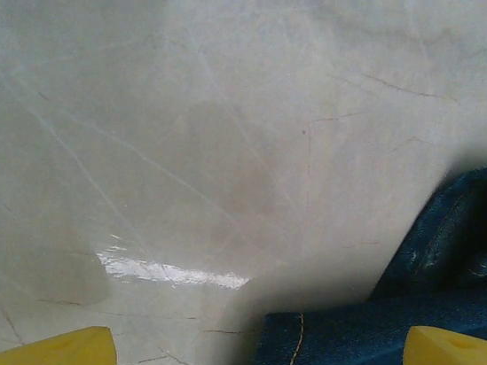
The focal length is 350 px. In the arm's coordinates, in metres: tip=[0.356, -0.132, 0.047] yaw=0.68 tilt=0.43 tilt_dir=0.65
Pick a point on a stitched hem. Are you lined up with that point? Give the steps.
Stitched hem: at (288, 363)
Going straight down, the gripper lands at: (223, 285)
Gap right in the picture ~ 0.016 m
Gap up in the picture ~ -0.027 m
Picture right, in the arm's axes = (cos(yaw), sin(yaw)) = (cos(0.68), sin(0.68)) = (0.778, 0.629)
Picture up, in the arm's axes = (-sin(yaw), cos(yaw)) = (-0.629, 0.778)
Move = gap right * picture right + gap up * picture up = 0.016 * (0.778, 0.629) + (-0.027) * (-0.629, 0.778) = (0.029, -0.011) m
Goal = tip + move = (0.356, -0.132) + (0.029, -0.011) = (0.385, -0.143) m
Length of the move = sqrt(0.029**2 + (-0.011)**2) = 0.031 m
Lined up (within 0.02 m)? 0.031 >= 0.02, so no
